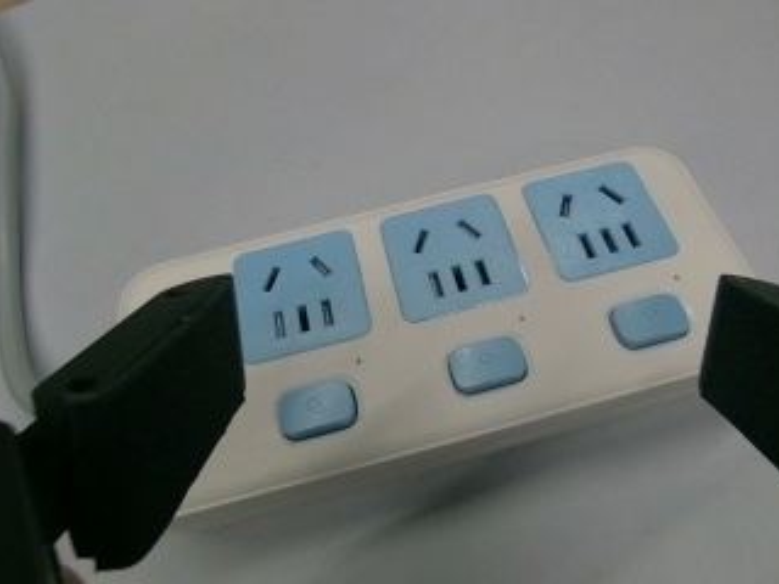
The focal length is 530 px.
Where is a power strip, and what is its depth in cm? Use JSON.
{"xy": [466, 319], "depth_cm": 13.4}
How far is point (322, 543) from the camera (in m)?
0.139
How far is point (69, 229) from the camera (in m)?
0.194
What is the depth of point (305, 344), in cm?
13.4
